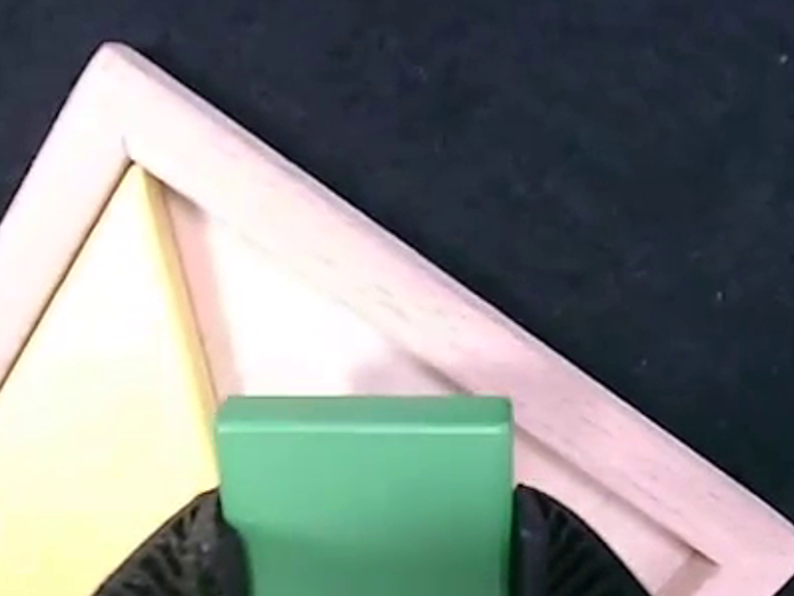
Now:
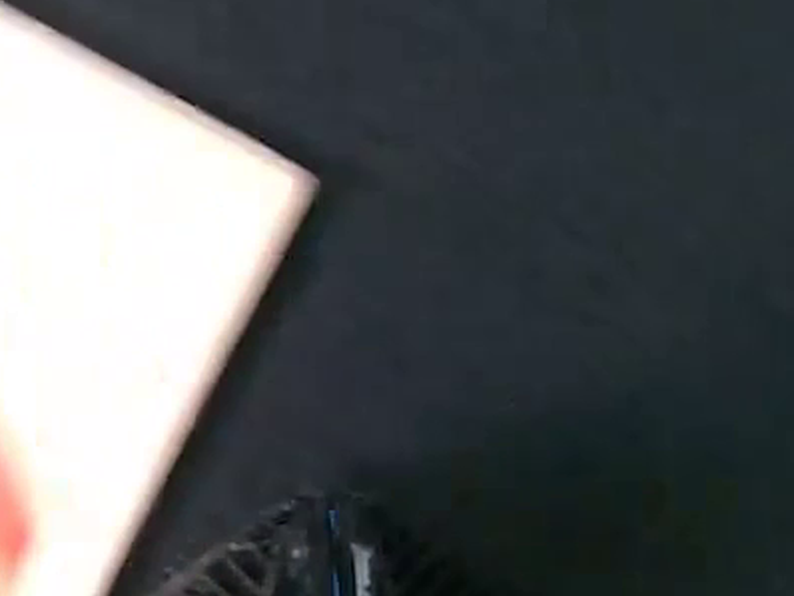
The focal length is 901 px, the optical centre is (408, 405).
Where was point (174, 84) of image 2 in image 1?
[680, 423]
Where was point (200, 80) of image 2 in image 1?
[700, 423]
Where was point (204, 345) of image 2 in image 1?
out of view
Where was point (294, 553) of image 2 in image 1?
out of view
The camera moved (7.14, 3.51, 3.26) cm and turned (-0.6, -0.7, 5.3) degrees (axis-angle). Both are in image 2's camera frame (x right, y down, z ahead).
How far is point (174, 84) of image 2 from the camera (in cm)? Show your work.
Match in image 1: (680, 423)
Lens distortion: small
With the camera's turn undone = (680, 423) rotated by (0.6, 0.7, -5.3) degrees = (692, 388)
Shift in x = 692 - 174 = 518 px
Pixels from centre = 692 - 408 = 284 px
Depth = (focal length * move right - pixels from centre * move ahead) / shift = (901 * 7.14 - 284 * 3.26) / 518 = (6433.14 - 925.84) / 518 = 5507.3 / 518 = 10.6 cm
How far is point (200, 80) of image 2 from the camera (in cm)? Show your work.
Match in image 1: (700, 423)
Lens distortion: small
With the camera's turn undone = (700, 423) rotated by (0.6, 0.7, -5.3) degrees = (712, 386)
Shift in x = 712 - 200 = 512 px
Pixels from centre = 712 - 408 = 304 px
Depth = (focal length * move right - pixels from centre * move ahead) / shift = (901 * 7.14 - 304 * 3.26) / 512 = (6433.14 - 991.04) / 512 = 5442.1 / 512 = 10.6 cm
